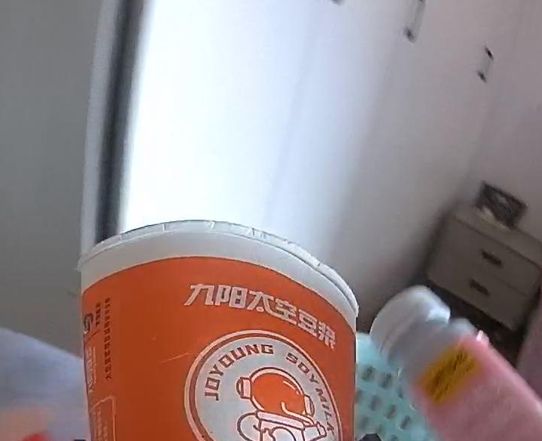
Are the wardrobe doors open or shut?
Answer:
The wardrobe doors are shut.
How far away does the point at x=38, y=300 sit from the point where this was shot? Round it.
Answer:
28 in
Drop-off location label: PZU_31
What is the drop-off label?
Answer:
The drop-off label is PZU_31.
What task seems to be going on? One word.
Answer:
Tidying
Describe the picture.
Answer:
An orange and white paper cup stands in front, with a pink bottle with a white cap and a pale green perforated item beside it, and white wardrobes and a small drawer unit behind.
